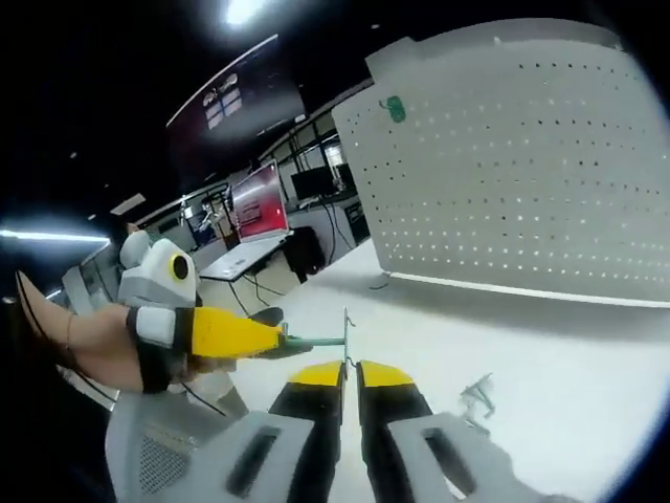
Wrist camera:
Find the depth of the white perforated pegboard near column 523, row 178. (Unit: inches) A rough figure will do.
8 inches
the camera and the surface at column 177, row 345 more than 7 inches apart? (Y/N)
N
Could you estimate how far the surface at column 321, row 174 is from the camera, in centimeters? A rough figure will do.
288 centimeters
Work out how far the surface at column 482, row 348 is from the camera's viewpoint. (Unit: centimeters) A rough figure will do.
23 centimeters
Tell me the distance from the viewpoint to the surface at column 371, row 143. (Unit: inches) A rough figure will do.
14 inches
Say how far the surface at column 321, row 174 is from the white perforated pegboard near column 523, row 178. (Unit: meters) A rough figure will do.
2.92 meters
